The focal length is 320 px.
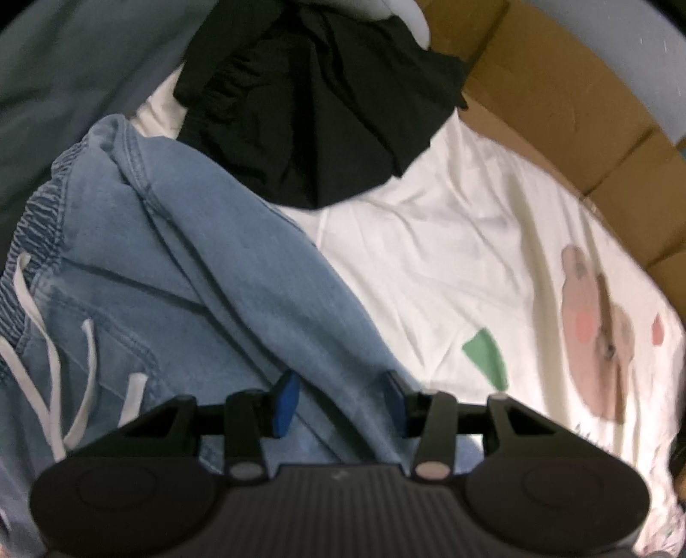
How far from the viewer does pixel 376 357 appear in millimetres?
156

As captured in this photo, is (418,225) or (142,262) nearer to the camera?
(142,262)

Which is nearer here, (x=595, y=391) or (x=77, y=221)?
(x=77, y=221)

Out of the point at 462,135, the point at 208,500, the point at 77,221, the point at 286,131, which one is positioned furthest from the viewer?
the point at 462,135

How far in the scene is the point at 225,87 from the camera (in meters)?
0.206

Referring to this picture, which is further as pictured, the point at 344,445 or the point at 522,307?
the point at 522,307

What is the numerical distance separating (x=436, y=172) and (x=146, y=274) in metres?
0.275

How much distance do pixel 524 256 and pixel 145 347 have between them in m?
0.338

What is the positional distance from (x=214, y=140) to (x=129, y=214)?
0.266ft

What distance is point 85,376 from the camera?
0.160 meters

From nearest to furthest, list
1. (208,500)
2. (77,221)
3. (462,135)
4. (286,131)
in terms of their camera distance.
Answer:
1. (208,500)
2. (77,221)
3. (286,131)
4. (462,135)

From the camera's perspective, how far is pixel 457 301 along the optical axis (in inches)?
9.82

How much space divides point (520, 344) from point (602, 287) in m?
0.194

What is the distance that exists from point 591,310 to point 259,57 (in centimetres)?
43.9

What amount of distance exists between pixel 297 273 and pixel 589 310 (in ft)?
1.120

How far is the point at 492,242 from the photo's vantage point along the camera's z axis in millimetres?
277

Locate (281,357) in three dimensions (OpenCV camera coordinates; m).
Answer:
(-0.032, 0.028, 0.156)

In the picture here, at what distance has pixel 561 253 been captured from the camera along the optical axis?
31.3 cm

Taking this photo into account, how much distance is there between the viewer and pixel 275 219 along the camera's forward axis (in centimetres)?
16.8

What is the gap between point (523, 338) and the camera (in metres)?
0.261

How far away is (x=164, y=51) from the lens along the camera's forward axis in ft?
0.560

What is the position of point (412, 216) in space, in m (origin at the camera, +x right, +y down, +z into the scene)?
(0.055, -0.069, 0.255)

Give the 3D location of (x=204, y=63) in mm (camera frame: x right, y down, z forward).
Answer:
(-119, -201, 197)
